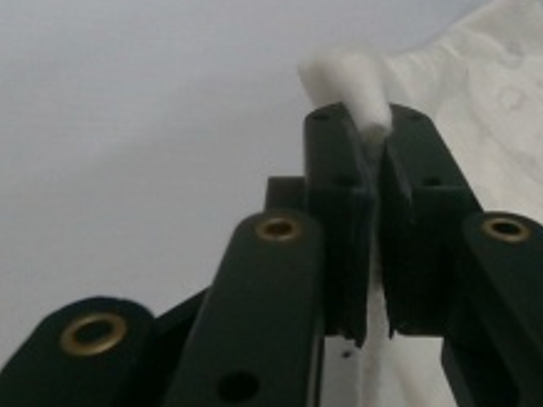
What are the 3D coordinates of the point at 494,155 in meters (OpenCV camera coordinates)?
(0.099, -0.021, 0.229)

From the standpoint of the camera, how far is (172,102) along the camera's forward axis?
8.33 inches

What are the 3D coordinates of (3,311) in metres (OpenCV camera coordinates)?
(-0.076, 0.031, 0.161)

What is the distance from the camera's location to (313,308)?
65mm

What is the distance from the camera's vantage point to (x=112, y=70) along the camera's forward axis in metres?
0.212

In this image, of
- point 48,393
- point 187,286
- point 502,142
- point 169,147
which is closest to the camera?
point 48,393

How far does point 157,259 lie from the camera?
17.9cm

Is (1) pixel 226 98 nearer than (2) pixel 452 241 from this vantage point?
No

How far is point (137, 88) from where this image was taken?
21.1 cm

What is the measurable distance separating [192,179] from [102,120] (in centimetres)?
3.9

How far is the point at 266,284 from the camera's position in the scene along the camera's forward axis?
0.227ft

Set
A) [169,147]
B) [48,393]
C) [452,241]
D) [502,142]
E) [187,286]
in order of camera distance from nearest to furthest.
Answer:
[48,393]
[452,241]
[187,286]
[169,147]
[502,142]

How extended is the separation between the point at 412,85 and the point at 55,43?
149mm

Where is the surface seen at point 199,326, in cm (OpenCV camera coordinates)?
(-0.8, 1.4, 6.3)

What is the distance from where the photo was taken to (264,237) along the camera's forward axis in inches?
3.14

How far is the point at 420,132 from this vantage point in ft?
0.345

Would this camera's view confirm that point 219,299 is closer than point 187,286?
Yes

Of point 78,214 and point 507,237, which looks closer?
point 507,237

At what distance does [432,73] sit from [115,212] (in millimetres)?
157

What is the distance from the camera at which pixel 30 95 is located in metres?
0.199

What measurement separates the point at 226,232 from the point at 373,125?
0.091 meters

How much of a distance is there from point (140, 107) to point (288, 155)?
58 millimetres

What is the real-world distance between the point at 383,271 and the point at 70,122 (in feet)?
0.465
